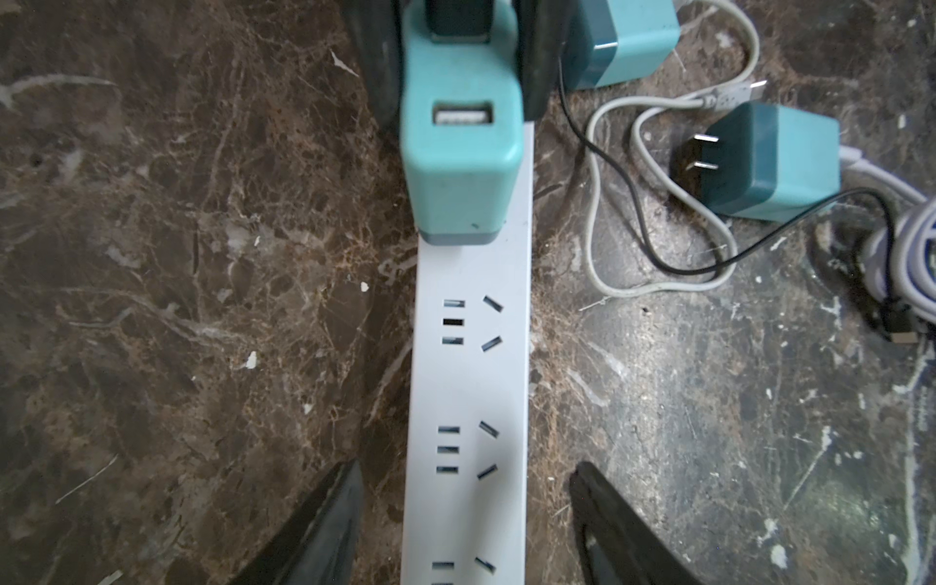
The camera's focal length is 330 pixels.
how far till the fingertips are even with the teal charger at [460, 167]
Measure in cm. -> 0.8 cm
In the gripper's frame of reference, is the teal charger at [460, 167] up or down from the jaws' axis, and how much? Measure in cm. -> up: 7.9 cm
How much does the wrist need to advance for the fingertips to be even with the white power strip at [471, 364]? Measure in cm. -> 3.2 cm
